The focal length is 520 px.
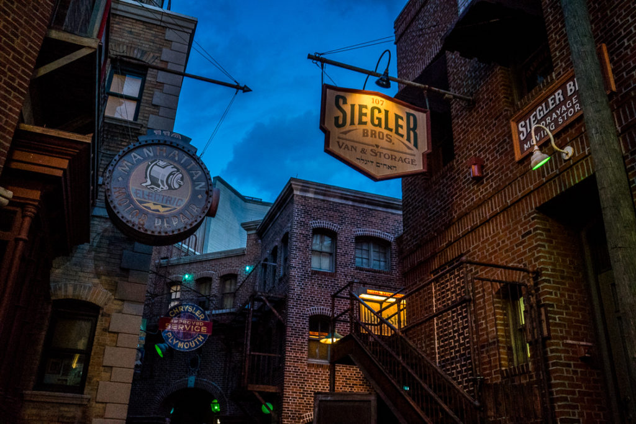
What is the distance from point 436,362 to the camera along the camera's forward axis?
27.1 feet

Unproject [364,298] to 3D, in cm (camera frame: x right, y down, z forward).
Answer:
(147, 275, 1641)

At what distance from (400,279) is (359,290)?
3425 mm

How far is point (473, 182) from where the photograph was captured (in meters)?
8.37

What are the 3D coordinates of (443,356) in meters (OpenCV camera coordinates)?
(2.00, 2.31, 8.22)

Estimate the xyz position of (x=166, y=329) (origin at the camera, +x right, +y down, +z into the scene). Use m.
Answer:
(-4.21, 3.28, 14.34)

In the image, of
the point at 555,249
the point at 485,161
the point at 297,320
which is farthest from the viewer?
the point at 297,320

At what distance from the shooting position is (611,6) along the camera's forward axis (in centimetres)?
625

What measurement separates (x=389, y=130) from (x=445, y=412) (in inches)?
168

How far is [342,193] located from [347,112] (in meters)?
13.1

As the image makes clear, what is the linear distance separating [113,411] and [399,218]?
15180 mm

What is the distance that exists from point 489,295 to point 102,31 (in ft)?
22.6

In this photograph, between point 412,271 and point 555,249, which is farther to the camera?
point 412,271

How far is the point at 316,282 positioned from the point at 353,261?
1855mm

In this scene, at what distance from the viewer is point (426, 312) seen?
9.10 m

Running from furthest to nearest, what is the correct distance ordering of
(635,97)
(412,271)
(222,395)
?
(222,395) → (412,271) → (635,97)

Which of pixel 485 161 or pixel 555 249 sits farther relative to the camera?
pixel 485 161

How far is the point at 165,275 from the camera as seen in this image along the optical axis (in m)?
28.6

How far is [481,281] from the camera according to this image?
7.64 m

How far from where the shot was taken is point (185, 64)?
1267 cm

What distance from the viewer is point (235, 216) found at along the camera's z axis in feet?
121

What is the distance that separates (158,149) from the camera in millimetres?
9375

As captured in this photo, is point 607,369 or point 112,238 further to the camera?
point 112,238
